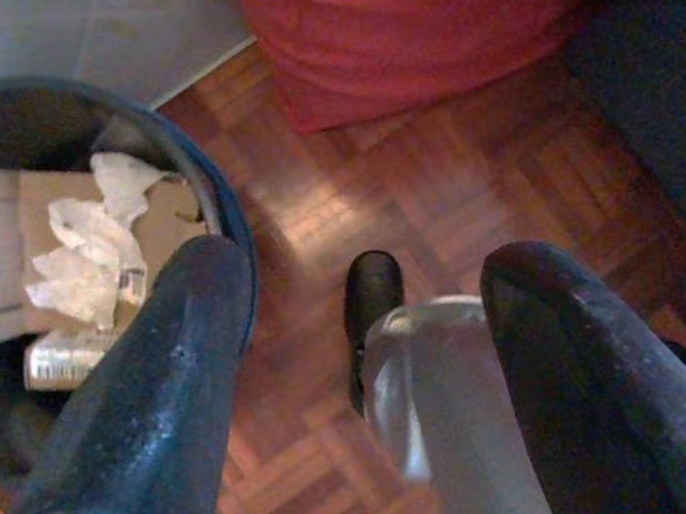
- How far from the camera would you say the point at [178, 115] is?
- 63.8 centimeters from the camera.
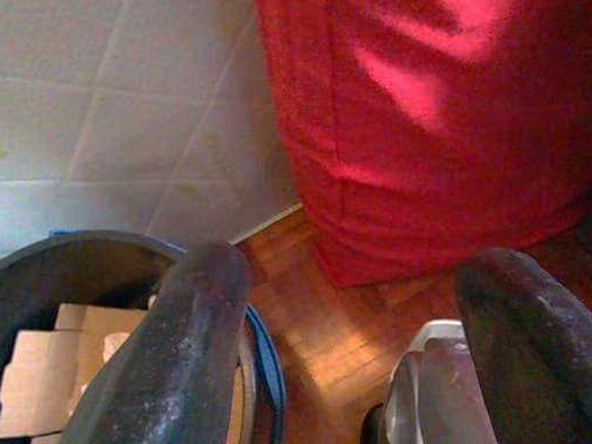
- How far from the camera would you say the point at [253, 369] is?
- 35.5 centimeters from the camera.
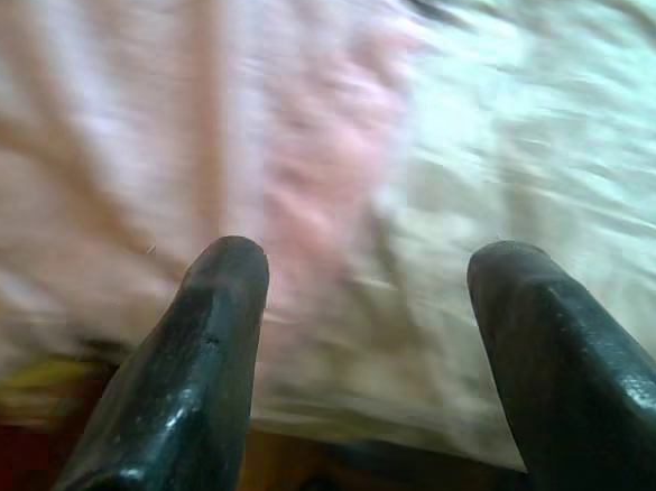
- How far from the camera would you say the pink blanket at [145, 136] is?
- 23.6 centimeters from the camera.
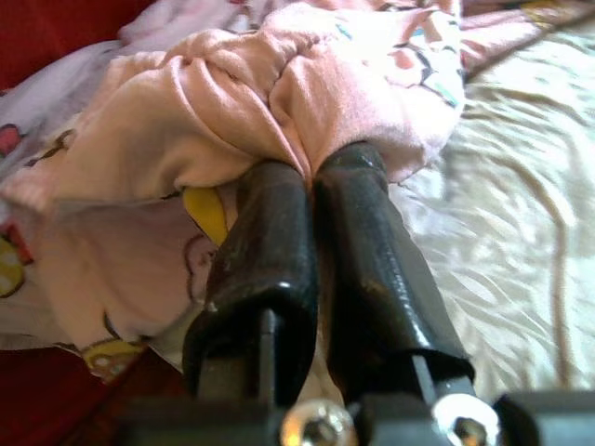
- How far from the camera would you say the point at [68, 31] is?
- 43.8 centimeters from the camera.
